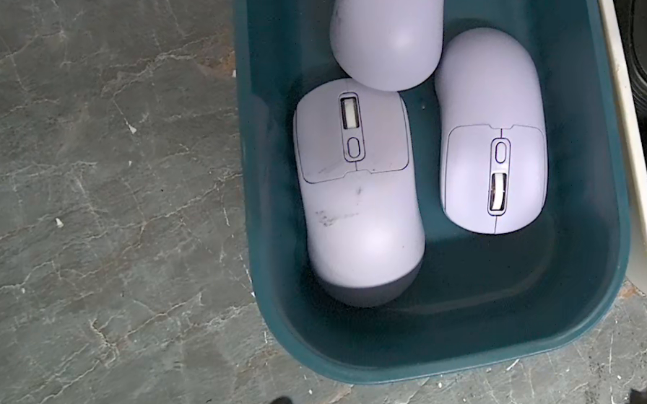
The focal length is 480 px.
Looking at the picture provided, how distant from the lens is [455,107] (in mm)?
241

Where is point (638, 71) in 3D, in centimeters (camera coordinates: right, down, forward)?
(15.7, -6.1, 21.0)

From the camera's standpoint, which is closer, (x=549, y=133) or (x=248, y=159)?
(x=248, y=159)

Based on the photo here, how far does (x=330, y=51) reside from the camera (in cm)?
27.7

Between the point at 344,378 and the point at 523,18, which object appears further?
the point at 523,18

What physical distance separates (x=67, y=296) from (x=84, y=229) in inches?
1.22

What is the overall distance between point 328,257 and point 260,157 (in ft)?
0.187

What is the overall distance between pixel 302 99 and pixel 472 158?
0.298ft

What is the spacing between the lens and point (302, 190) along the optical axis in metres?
0.247

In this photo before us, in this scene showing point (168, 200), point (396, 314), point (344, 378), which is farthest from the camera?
point (168, 200)

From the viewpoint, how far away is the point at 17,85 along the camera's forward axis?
0.981 feet

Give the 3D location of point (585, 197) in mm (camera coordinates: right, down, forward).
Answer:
(131, -1, 222)

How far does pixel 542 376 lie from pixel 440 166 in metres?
0.124

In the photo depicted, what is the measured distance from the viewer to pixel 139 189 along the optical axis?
11.34 inches

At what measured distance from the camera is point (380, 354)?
218mm

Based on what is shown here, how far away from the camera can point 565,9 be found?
0.221 meters

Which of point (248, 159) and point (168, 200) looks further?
point (168, 200)

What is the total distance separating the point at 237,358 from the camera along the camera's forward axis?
0.276 meters

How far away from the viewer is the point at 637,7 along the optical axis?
20.6cm

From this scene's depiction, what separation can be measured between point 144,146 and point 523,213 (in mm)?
201

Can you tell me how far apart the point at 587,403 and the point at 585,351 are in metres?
0.026

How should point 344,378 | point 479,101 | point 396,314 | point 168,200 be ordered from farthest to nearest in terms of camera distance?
point 168,200
point 396,314
point 479,101
point 344,378

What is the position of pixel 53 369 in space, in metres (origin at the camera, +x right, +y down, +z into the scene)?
(-0.120, 0.072, 0.286)
